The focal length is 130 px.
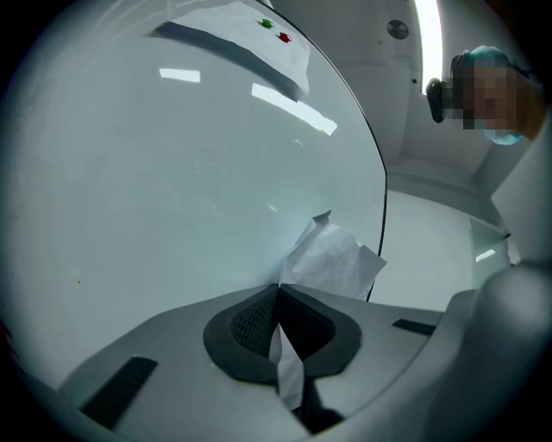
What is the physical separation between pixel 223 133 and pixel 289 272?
130mm

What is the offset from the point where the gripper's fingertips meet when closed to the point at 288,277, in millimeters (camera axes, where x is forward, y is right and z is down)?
(11, 3, 2)

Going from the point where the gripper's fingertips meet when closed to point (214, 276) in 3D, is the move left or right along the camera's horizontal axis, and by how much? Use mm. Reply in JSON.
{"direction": "left", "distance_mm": 48}

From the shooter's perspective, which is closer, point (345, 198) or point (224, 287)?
point (224, 287)

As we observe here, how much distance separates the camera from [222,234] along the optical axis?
3.11 inches

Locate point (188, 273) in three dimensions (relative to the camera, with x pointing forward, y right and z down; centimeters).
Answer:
(6.5, -5.3, 3.1)

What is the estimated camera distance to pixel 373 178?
12.16 inches

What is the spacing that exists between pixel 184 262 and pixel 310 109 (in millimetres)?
217

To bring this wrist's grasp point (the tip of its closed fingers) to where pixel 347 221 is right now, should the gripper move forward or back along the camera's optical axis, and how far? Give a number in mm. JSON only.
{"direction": "forward", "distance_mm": 73}

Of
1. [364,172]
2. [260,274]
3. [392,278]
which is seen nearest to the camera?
[260,274]

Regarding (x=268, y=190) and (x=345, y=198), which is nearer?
(x=268, y=190)

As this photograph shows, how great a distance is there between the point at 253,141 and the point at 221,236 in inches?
3.01

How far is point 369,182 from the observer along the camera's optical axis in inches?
10.84

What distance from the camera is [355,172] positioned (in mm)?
218

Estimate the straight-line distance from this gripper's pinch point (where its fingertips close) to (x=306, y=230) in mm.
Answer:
54

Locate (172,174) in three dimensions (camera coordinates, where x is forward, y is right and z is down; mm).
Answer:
(61, -60, -27)

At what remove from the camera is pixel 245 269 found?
87 mm

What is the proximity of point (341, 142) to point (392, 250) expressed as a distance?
1241 mm

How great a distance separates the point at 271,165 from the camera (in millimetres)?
103

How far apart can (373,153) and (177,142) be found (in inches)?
19.46

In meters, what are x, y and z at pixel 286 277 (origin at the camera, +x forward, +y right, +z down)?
(0.120, 0.009, 0.056)

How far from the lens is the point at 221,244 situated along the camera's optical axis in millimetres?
78

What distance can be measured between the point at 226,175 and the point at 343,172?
0.581 ft

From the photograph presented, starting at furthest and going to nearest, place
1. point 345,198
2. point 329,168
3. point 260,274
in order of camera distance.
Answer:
point 345,198 → point 329,168 → point 260,274

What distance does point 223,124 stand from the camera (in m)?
0.078

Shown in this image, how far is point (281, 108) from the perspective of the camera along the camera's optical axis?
111mm

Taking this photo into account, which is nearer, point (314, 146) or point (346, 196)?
point (314, 146)
